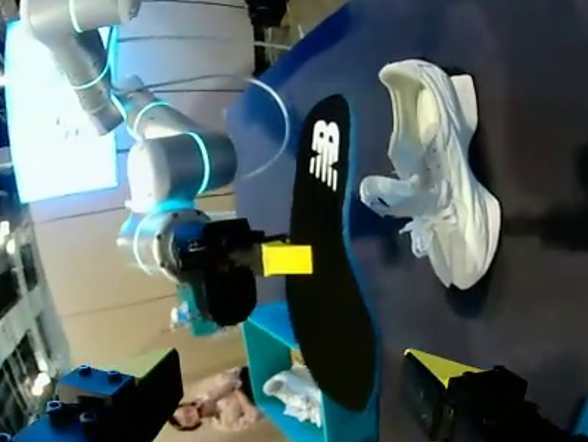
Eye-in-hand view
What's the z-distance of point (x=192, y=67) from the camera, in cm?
207.0

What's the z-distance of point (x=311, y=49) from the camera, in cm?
61.4

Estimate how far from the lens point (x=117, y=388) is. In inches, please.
2.3

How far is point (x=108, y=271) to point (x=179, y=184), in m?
2.091

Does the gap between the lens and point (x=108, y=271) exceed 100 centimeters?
Yes.

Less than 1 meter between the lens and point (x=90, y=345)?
No.

